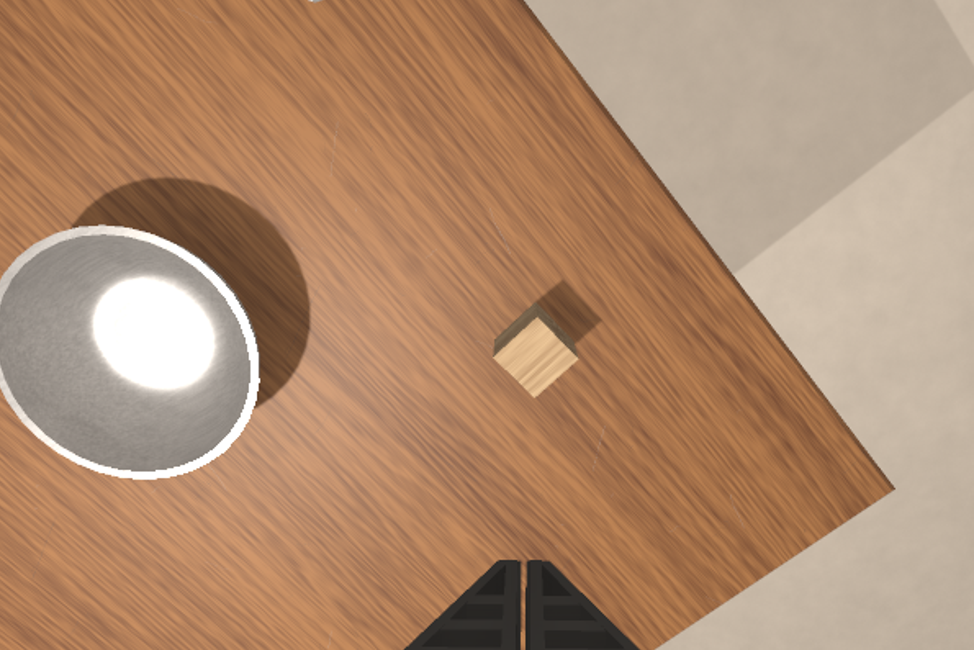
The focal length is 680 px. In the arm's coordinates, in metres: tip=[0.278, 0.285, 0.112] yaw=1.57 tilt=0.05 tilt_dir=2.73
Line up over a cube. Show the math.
Cube: pixel (534, 349)
Spot straight below the gripper: (518, 340)
Offset right in the picture ≈ 0.005 m
Offset up in the picture ≈ -0.003 m
Picture right, in the arm's axes = (cos(yaw), sin(yaw)) = (cos(1.57), sin(1.57)) = (0.001, 1.000)
Picture up, in the arm's axes = (-sin(yaw), cos(yaw)) = (-1.000, 0.001)
Move = offset right × picture right + offset up × picture up = 0.005 × (0.001, 1.000) + (-0.003) × (-1.000, 0.001) = (0.003, 0.005) m
New position = tip + move = (0.278, 0.285) + (0.003, 0.005) = (0.281, 0.290) m
Length of the move = √(0.003² + 0.005²) = 0.006 m
Lined up to begin with (within 0.02 m)? 0.006 < 0.02, so yes
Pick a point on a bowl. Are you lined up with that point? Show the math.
Bowl: pixel (125, 352)
Spot straight below the gripper: (518, 340)
Offset right in the picture ≈ -0.153 m
Offset up in the picture ≈ -0.011 m
Picture right, in the arm's axes = (cos(yaw), sin(yaw)) = (cos(1.57), sin(1.57)) = (0.001, 1.000)
Picture up, in the arm's axes = (-sin(yaw), cos(yaw)) = (-1.000, 0.001)
Move = offset right × picture right + offset up × picture up = -0.153 × (0.001, 1.000) + (-0.011) × (-1.000, 0.001) = (0.011, -0.153) m
New position = tip + move = (0.278, 0.285) + (0.011, -0.153) = (0.289, 0.132) m
Length of the move = √(0.011² + (-0.153)²) = 0.153 m
Lined up (within 0.02 m)? 0.153 ≥ 0.02, so no
